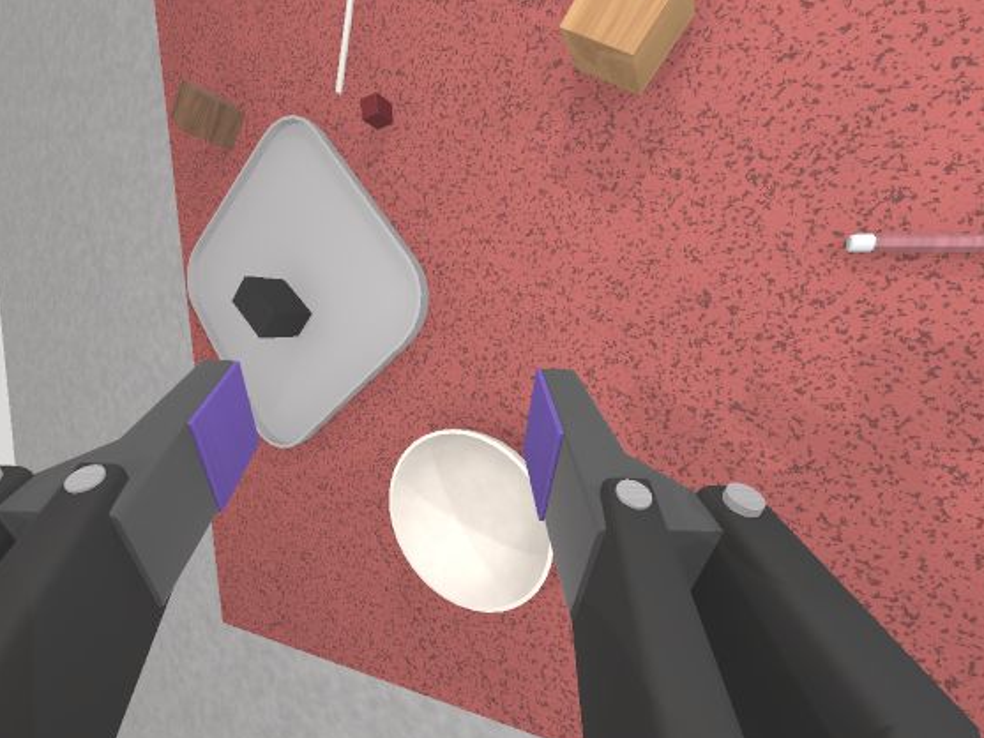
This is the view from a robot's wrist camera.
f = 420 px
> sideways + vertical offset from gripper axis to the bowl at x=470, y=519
39 millimetres right; 252 millimetres down
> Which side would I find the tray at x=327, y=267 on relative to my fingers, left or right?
Left
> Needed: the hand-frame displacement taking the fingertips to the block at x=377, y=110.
45 millimetres left; 50 millimetres up; 340 millimetres forward
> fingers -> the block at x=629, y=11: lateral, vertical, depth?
118 millimetres right; 103 millimetres up; 230 millimetres forward
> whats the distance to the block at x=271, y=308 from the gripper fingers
345 millimetres
